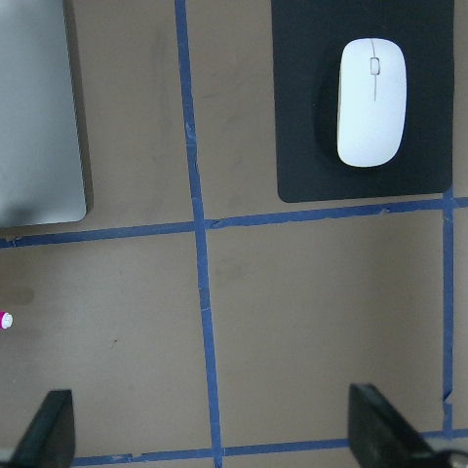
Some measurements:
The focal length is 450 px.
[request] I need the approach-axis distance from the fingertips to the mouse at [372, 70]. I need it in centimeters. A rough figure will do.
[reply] About 25 cm along the axis.
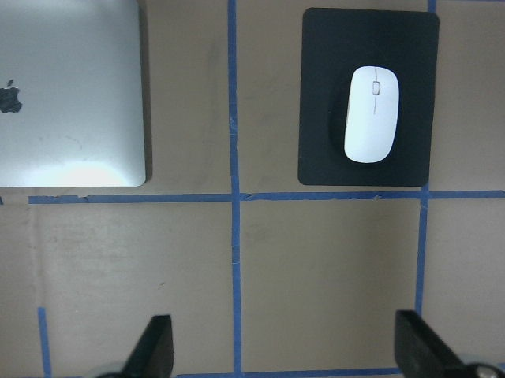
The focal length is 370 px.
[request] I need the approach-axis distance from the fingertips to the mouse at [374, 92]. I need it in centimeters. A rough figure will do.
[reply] About 28 cm along the axis.
